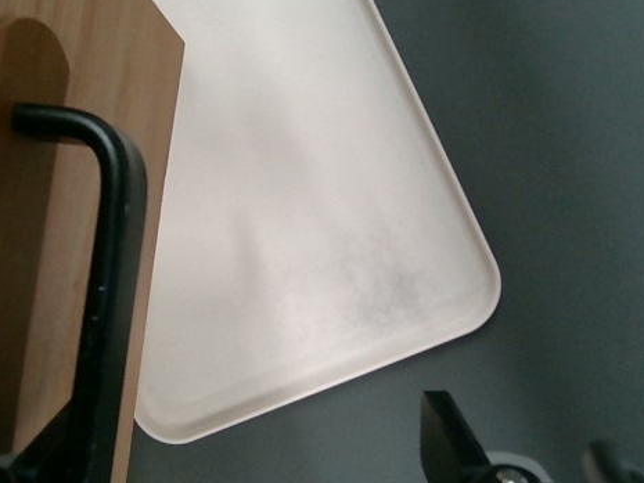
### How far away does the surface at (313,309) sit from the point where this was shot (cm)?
Roughly 37.1 cm.

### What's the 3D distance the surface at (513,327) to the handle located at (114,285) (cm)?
Roughly 30.4 cm.

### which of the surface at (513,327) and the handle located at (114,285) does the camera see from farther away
The surface at (513,327), it's more distant.

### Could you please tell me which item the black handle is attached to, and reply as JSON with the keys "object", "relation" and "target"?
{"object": "black handle", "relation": "attached to", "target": "wooden panel"}

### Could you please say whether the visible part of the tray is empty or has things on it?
The visible part of the tray is empty.

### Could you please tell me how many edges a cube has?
A cube has twelve edges.

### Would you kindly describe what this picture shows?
A pale tray with rounded corners lies on a dark grey surface, partly hidden by a wooden panel with a black handle, with parts of a black gripper at the bottom edge.

